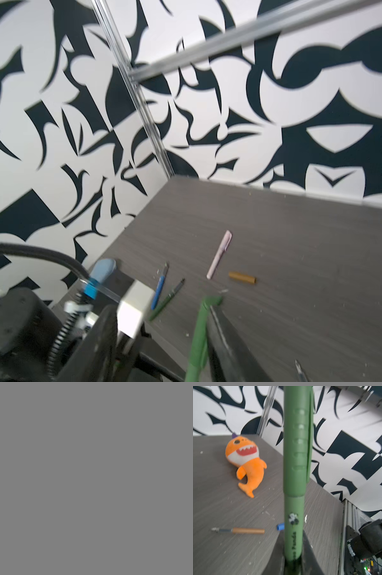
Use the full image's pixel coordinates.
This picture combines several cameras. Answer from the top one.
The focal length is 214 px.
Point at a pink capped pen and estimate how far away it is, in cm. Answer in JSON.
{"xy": [219, 254], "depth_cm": 54.6}
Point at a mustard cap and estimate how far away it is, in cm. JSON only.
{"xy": [242, 278], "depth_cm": 47.8}
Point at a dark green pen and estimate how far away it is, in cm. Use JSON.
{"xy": [168, 299], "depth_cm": 51.6}
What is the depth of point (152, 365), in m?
0.208
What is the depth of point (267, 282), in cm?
45.8
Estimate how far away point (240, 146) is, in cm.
67.8
